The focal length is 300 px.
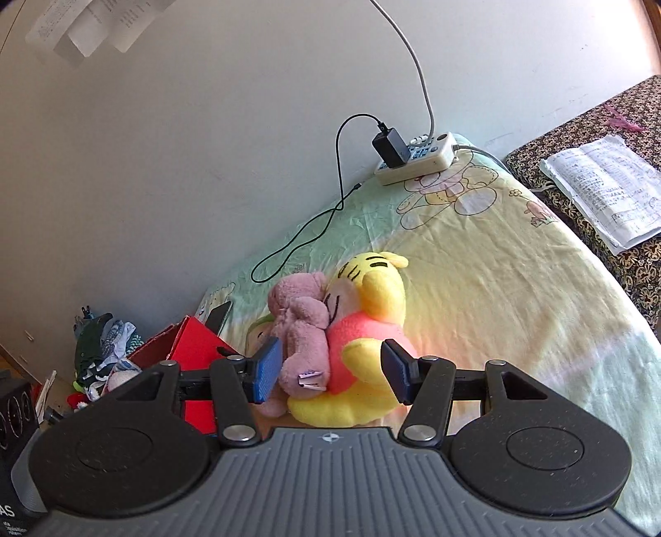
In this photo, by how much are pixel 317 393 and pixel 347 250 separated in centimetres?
30.2

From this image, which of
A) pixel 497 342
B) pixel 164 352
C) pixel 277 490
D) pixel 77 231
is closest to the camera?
pixel 277 490

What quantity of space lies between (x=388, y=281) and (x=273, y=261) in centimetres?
45.2

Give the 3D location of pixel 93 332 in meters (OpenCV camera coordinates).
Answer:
(-0.761, 0.208, 0.750)

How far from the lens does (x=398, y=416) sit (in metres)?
0.245

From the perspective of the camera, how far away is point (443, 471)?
44 millimetres

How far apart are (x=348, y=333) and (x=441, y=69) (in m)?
0.584

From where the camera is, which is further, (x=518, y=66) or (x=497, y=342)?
(x=518, y=66)

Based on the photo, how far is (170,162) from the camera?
2.107 ft

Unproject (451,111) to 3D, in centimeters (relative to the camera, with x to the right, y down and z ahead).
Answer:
(26.1, -34.1, 57.6)

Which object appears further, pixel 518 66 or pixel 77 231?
pixel 77 231

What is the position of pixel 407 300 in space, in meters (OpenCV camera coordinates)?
(0.086, 0.038, 0.344)

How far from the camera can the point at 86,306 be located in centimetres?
92.7

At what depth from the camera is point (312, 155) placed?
646 mm

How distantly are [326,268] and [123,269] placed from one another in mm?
735

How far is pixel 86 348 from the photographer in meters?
0.719

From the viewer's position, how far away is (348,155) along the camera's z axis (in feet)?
2.117

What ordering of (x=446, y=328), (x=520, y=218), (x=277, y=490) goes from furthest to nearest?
1. (x=520, y=218)
2. (x=446, y=328)
3. (x=277, y=490)

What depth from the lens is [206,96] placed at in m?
0.558

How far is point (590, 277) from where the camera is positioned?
20.4 cm

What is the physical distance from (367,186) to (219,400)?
623mm

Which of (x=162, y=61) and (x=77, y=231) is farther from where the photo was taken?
(x=77, y=231)

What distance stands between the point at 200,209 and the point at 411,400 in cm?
74.7
